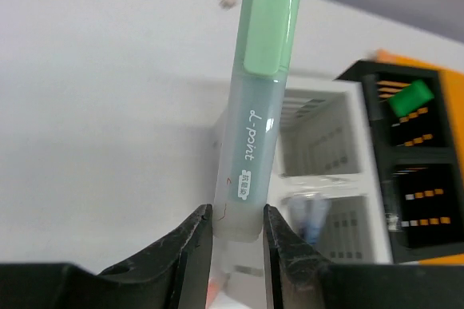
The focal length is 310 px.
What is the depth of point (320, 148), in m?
0.318
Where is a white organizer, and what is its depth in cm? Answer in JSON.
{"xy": [323, 154], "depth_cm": 31.5}
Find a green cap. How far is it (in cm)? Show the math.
Pixel: (418, 94)
Edges: (403, 88), (417, 108)
Span in the image = sqrt((417 - 403)^2 + (108 - 88)^2) = 24 px
True span: about 2.4 cm
Depth = focal length * true span / span in the image = 310 * 2.4 / 24 = 31.0 cm
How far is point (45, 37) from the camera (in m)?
0.328
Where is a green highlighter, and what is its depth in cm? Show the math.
Pixel: (270, 3)
Edges: (227, 105), (280, 114)
Span in the image = sqrt((280 - 227)^2 + (114 - 105)^2) = 54 px
True span: about 2.3 cm
Depth = focal length * true span / span in the image = 310 * 2.3 / 54 = 13.2 cm
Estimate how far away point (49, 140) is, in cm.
30.9
